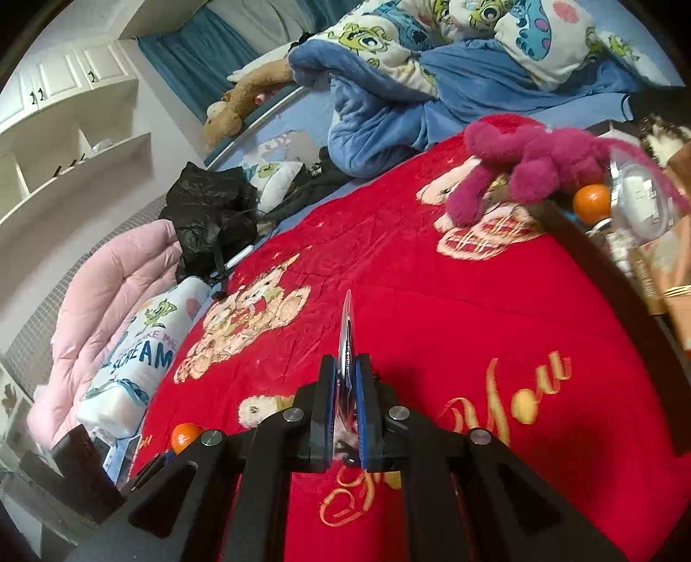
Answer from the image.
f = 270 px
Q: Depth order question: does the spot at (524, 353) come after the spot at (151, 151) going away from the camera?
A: Nope.
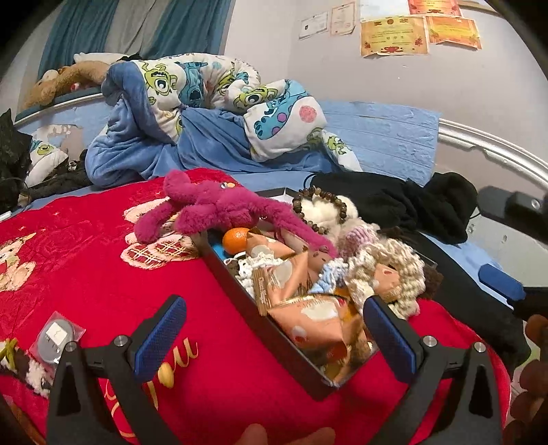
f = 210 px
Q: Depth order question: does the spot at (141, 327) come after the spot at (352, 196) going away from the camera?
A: Nope.
